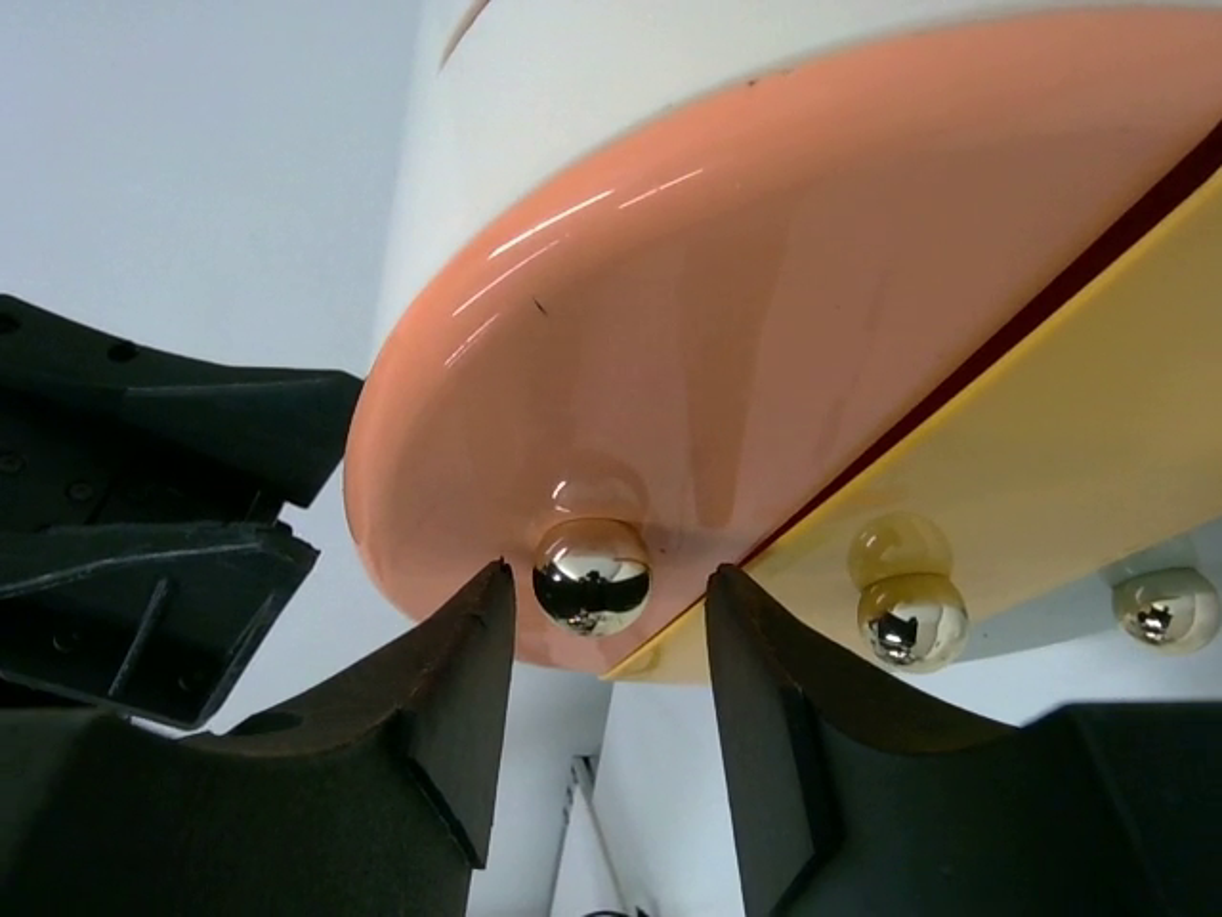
The real width of the small metal knob seen at (592, 562) is roughly 2.1 centimeters.
Seen from the camera, the small metal knob seen at (592, 562) lies at a depth of 13.2 centimeters.
